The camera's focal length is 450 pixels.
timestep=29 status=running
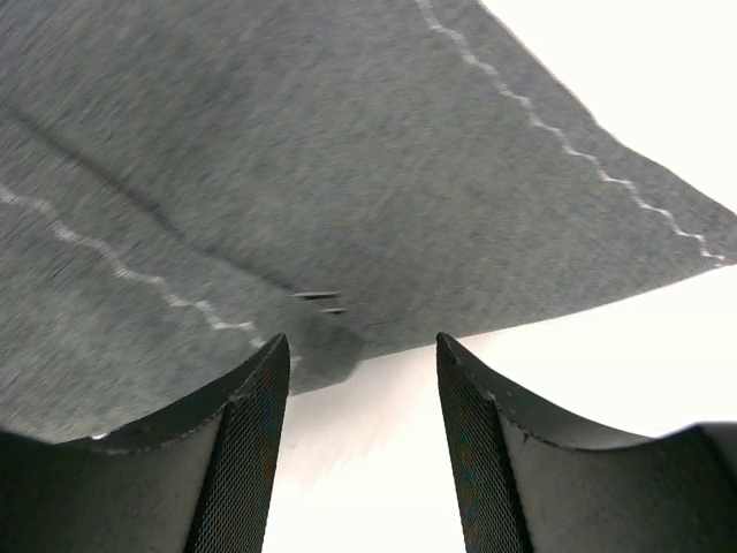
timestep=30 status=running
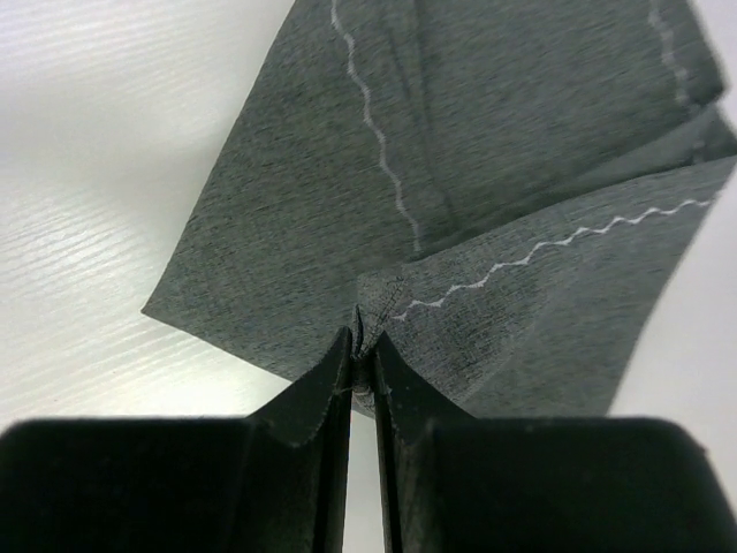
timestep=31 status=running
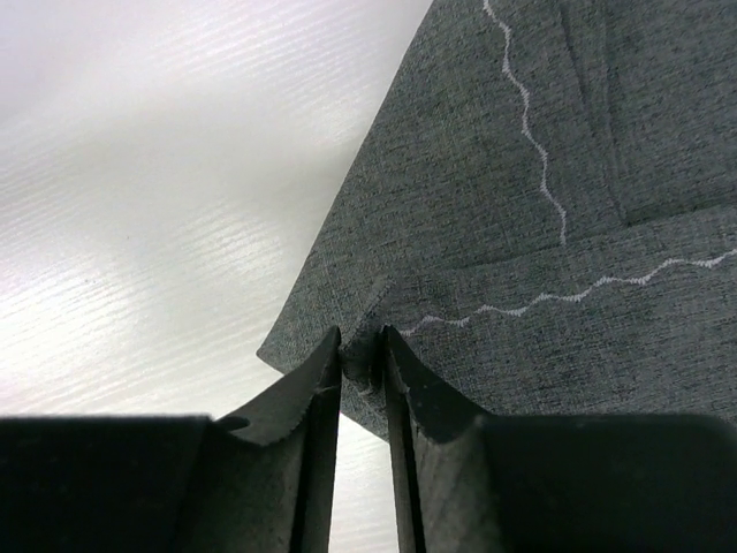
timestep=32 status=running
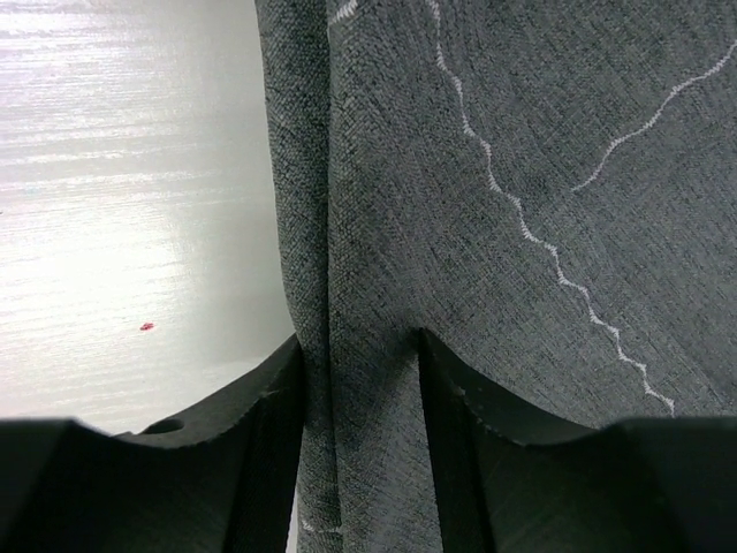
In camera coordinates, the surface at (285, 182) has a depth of 0.114 metres.
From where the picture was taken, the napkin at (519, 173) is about 0.142 metres away.
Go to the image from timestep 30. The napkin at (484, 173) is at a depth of 0.239 metres.
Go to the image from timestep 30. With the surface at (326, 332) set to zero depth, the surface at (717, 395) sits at 0.045 metres.
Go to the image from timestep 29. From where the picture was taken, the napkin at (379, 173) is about 0.199 metres away.
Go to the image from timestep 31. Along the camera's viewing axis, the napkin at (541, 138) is 0.169 metres out.
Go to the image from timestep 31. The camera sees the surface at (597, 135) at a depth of 0.170 metres.
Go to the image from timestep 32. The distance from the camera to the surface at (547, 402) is 0.176 metres.
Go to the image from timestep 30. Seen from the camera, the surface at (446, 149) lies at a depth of 0.237 metres.
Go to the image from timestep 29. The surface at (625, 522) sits 0.047 metres from the camera.
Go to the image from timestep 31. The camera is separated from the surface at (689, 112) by 0.166 metres.
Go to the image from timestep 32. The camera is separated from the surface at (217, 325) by 0.141 metres.
